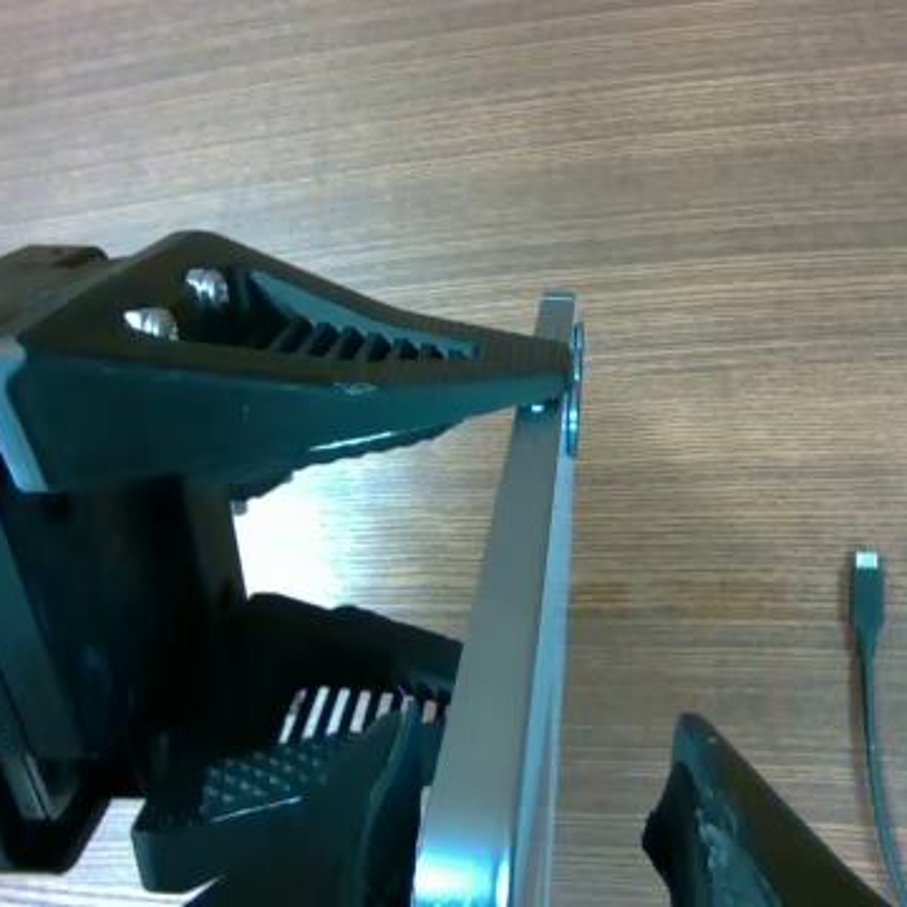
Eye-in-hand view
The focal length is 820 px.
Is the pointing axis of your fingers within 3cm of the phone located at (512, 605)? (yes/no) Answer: yes
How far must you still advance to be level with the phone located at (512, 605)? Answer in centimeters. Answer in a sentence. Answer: The axial distance from the jaws to the phone located at (512, 605) is 0.8cm.
